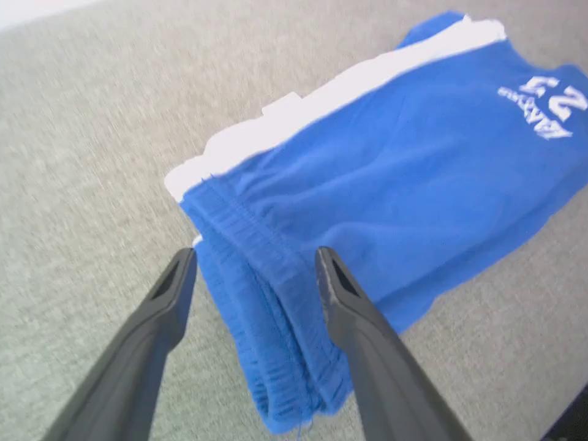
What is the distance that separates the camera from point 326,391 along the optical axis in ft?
0.43

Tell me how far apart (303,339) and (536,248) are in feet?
0.56

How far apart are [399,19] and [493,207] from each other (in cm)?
18.7

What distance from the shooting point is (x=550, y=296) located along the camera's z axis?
195 mm

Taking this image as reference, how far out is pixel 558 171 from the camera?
0.679 ft

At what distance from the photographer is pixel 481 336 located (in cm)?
17.6

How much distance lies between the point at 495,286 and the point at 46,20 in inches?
15.44

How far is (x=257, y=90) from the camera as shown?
20.1cm

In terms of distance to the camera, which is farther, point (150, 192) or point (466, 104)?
point (466, 104)

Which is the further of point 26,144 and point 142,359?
point 26,144

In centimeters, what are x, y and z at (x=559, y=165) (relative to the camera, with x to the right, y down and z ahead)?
(17.8, -3.7, 20.9)

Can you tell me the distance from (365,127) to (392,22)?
132 millimetres

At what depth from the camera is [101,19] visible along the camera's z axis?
226 millimetres

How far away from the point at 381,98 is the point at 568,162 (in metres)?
0.14

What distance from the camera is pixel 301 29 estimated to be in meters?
0.24

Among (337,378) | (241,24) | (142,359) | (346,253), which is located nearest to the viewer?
(142,359)

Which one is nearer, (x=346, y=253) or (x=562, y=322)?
(x=346, y=253)

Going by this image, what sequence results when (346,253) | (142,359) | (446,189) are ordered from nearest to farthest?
(142,359) < (346,253) < (446,189)

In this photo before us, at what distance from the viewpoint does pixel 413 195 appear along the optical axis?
7.18 inches

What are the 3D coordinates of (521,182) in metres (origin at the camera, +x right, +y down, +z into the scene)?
(0.142, -0.024, 0.196)

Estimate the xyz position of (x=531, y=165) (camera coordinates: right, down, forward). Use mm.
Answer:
(155, -36, 204)

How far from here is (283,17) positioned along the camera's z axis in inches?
9.64

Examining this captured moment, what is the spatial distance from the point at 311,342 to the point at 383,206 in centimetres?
8.7
